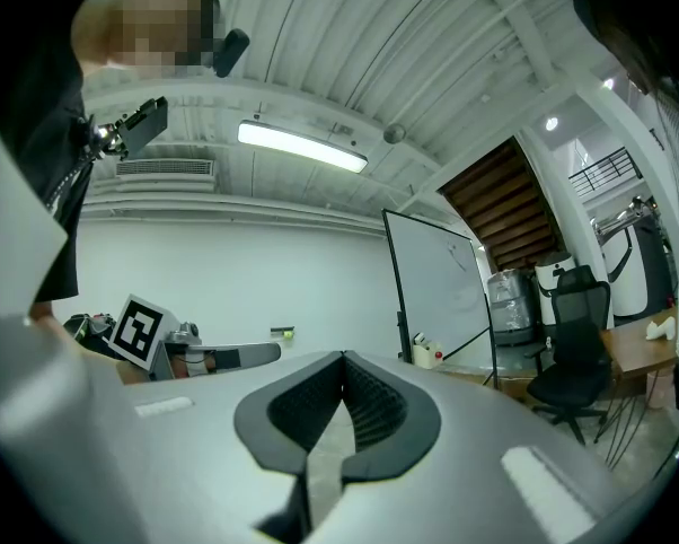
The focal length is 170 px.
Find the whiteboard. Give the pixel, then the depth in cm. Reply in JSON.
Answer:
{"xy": [439, 277], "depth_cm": 98.3}

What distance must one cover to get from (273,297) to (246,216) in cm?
124.7

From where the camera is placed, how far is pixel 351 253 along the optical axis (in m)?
2.83

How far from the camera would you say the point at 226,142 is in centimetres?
129.8

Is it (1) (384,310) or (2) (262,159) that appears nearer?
(2) (262,159)

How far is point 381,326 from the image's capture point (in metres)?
2.66

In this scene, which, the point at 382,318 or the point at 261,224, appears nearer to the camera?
the point at 261,224

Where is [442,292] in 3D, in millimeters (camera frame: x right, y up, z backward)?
(638, -131, -954)

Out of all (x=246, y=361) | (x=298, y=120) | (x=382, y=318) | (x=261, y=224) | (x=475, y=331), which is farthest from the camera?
(x=382, y=318)

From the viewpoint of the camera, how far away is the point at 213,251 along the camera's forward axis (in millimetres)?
1958

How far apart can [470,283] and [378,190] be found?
1832mm

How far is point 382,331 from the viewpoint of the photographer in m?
2.64

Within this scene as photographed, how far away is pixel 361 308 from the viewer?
259.6cm

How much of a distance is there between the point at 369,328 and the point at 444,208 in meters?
2.33

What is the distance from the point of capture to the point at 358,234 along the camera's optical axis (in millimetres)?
3027

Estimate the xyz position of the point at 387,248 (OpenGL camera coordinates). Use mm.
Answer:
(940, 454, -3248)

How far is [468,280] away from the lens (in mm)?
1175

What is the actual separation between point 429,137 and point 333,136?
3.462ft
